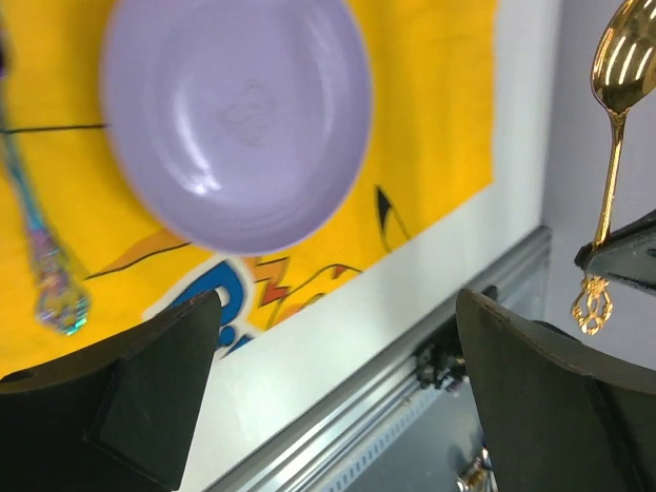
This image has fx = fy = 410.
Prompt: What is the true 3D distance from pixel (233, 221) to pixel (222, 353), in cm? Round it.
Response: The distance is about 11 cm.

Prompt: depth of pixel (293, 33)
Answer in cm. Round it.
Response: Depth: 30 cm.

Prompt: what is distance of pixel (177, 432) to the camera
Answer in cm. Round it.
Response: Roughly 11 cm from the viewpoint.

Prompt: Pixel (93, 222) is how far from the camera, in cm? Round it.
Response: That's 24 cm.

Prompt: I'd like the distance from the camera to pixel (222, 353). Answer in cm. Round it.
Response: Pixel (222, 353) sits about 33 cm away.

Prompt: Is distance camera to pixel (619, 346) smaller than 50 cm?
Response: no

